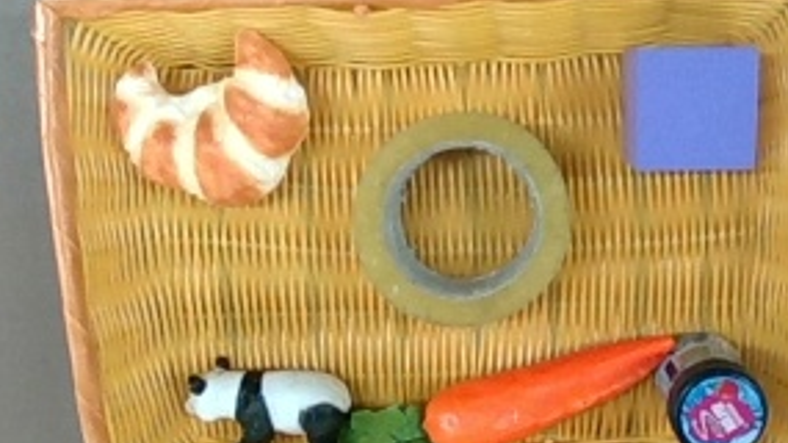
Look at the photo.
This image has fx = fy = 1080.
Between the tray at (175,283) and the cube at (689,92), which one is actually smaller? -> The cube
Which way sideways should the tray at (175,283) move so that it sits halfway across the photo horizontally? -> Right
Estimate the width of the tape: is it below 30 cm? -> Yep
Which horizontal direction in the frame leads the small bottle to the tape? -> Left
Is the cube at (689,92) to the right of the carrot or to the left of it, in the image? -> Right
Which horizontal direction must the croissant itself travel to be centred in the picture? -> Right
When the tape is moved to the carrot, is the motion up or down in the image? -> Down
